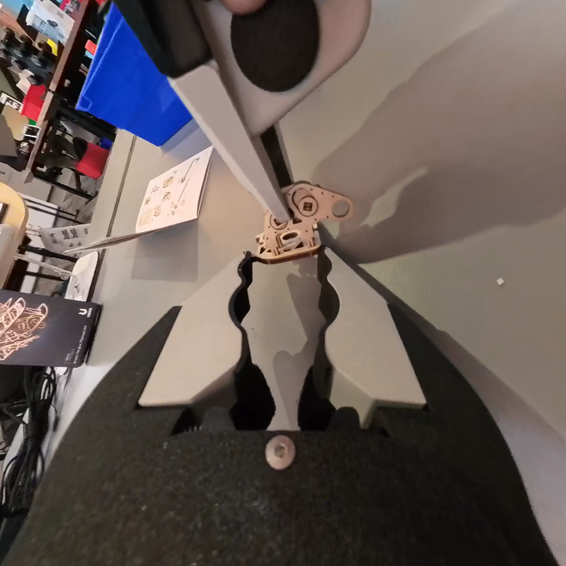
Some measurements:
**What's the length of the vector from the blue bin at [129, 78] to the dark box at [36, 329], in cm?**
Approx. 34.1 cm

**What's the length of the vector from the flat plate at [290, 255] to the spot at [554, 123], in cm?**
Approx. 12.0 cm

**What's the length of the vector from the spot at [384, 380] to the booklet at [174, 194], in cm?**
Approx. 31.8 cm

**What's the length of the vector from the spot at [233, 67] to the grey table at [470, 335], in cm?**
Approx. 12.9 cm

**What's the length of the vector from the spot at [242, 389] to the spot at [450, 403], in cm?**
Approx. 5.5 cm

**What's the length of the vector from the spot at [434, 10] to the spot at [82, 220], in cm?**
Approx. 474.5 cm

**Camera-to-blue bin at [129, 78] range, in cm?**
Approx. 28.0 cm

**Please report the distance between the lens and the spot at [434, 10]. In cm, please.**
Approx. 14.2 cm

